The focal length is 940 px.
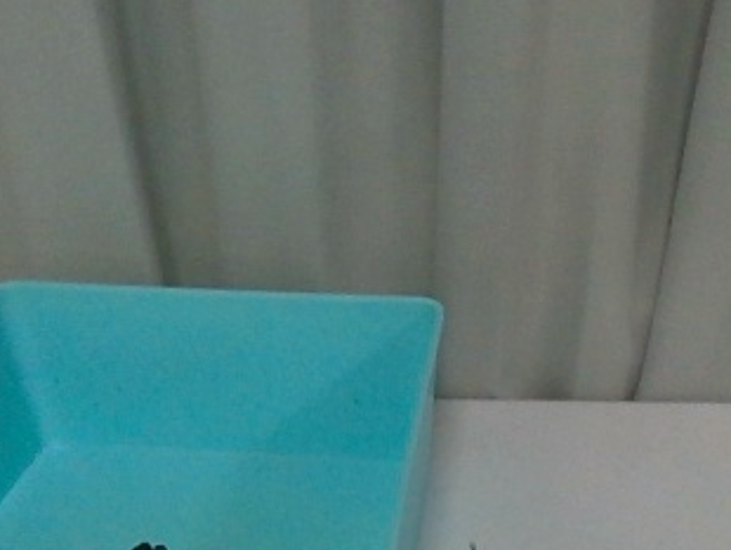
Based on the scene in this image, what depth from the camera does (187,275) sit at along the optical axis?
0.57 metres

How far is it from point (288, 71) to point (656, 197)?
0.674 feet

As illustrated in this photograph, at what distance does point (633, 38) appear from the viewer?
1.507 feet

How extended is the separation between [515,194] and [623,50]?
0.09 meters

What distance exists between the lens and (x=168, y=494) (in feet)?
1.68

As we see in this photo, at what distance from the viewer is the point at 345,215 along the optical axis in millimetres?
532

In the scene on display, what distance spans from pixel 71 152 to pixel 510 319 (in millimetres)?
257

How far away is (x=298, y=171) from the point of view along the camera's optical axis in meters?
0.51

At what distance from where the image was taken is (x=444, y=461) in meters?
0.53

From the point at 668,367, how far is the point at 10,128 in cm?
39.1

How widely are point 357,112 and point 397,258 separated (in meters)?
0.09

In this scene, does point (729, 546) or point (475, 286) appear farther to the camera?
point (475, 286)

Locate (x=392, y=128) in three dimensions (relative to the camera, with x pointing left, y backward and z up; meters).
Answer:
(-0.016, -0.509, 0.077)

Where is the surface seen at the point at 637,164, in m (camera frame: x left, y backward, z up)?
(-0.144, -0.492, 0.058)

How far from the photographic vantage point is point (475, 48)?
1.538 ft

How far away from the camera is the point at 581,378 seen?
0.57 meters

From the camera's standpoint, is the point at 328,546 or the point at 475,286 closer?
the point at 328,546

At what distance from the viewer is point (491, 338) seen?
0.56m

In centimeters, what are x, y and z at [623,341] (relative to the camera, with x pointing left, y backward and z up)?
(-15.5, -55.2, -4.0)

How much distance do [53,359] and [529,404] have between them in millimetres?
277
